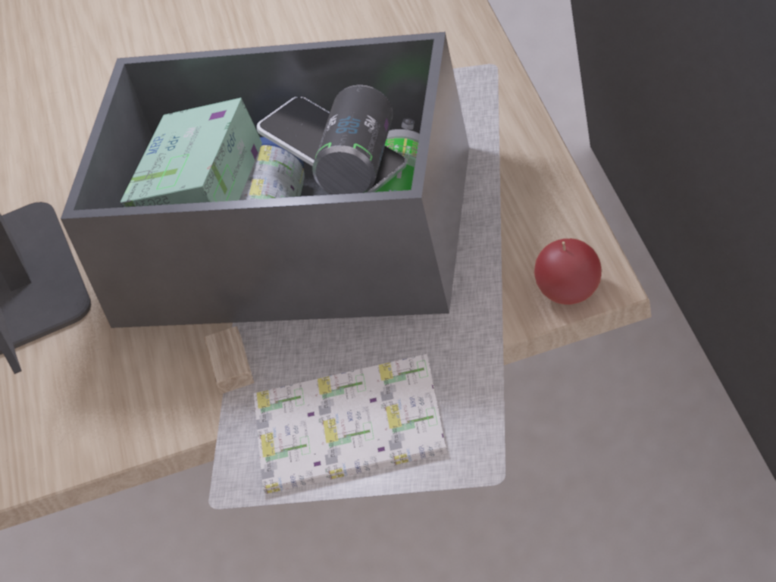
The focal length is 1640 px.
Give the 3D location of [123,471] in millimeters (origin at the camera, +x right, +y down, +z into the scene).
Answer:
(-268, 184, 1665)

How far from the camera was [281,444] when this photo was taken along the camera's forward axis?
163.6cm

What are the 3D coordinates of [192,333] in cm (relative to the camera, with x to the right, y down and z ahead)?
(-21.2, 4.6, 178.0)

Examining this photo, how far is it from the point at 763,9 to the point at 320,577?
121.5 cm

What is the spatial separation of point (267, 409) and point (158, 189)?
0.259 metres

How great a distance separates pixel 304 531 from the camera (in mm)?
2737

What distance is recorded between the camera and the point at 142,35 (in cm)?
218.0

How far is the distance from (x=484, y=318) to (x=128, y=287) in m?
0.383

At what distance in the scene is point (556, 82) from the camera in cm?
340.7

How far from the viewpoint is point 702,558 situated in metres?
2.555

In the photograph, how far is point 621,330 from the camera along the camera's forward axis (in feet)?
9.540

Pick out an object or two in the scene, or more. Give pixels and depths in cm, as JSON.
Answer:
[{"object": "block", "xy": [229, 360], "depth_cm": 171.3}, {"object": "book", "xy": [348, 423], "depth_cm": 163.7}]

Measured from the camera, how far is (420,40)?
5.837ft

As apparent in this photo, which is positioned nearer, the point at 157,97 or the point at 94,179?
the point at 94,179

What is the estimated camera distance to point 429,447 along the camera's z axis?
1.597 metres

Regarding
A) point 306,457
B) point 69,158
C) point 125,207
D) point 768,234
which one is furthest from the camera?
point 768,234

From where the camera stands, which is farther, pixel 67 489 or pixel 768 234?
pixel 768 234

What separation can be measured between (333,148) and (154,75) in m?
0.301
